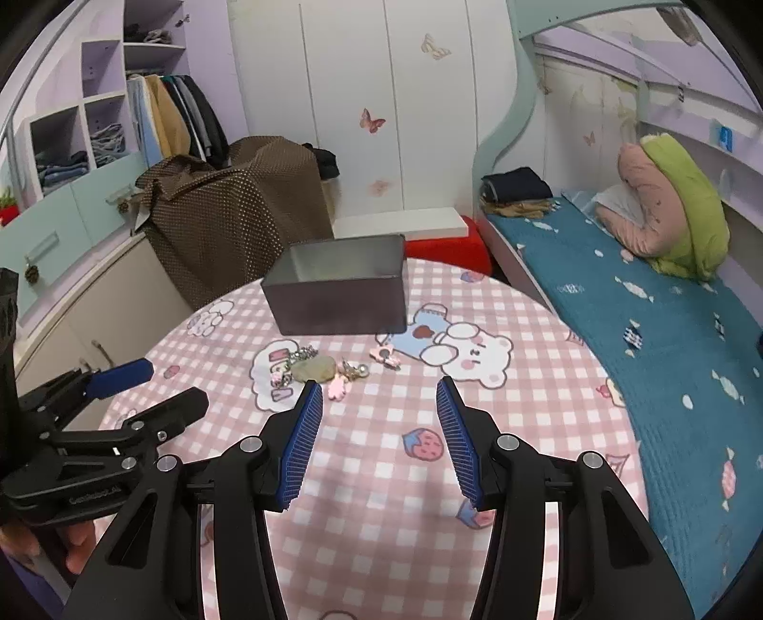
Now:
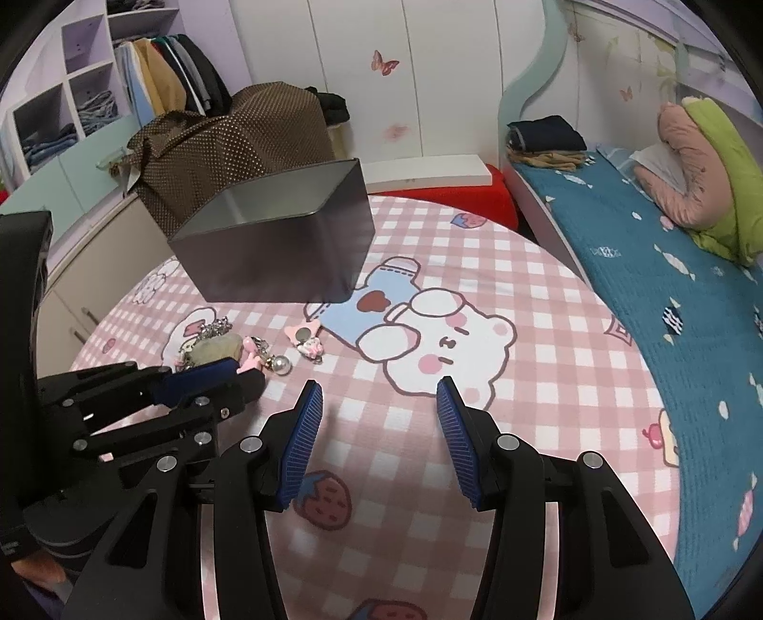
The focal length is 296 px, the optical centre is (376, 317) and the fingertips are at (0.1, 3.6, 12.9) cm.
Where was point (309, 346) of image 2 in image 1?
[392, 360]
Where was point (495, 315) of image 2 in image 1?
[499, 335]
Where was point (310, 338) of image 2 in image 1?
[390, 355]
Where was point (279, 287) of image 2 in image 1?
[350, 324]
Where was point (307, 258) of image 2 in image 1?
[384, 305]
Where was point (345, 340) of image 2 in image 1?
[412, 355]
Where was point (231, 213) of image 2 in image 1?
[295, 270]
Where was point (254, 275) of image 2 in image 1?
[330, 316]
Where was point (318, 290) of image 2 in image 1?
[383, 326]
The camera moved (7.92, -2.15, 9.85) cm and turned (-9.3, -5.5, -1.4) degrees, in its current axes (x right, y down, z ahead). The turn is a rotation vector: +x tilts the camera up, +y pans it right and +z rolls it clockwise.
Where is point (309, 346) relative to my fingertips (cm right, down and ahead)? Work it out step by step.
Match in image 1: (392, 360)
Lens distortion: small
Corrected for the turn = (392, 360) rotated by (9.3, 5.5, 1.4) degrees = (420, 313)
Disparity in x = 420 − 309 = 111 px
Pixels from centre = 420 − 376 = 44 px
Depth = (focal length × move right − pixels from centre × move ahead) / disparity = (296 × 7.92 − 44 × 9.85) / 111 = (2344.32 − 433.4) / 111 = 1910.92 / 111 = 17.2 cm
Right of the camera ≈ -4.0 cm
Down from the camera ≈ 1.8 cm
From the fingertips = (right, down, depth) − fingertips = (-4.0, 1.8, 17.2) − (0.1, 3.6, 12.9) = (-4.1, -1.8, 4.3) cm
Is that point where the fingertips would close? no
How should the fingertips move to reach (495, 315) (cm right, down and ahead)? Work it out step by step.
Match in image 1: (499, 335)
Lens distortion: too large to triangulate
Depth by eye ≈ 16.9 cm
Right of the camera ≈ 7.3 cm
Down from the camera ≈ -0.1 cm
From the fingertips = (right, down, depth) − fingertips = (7.3, -0.1, 16.9) − (0.1, 3.6, 12.9) = (7.2, -3.7, 4.0) cm
Is that point where the fingertips would close? no
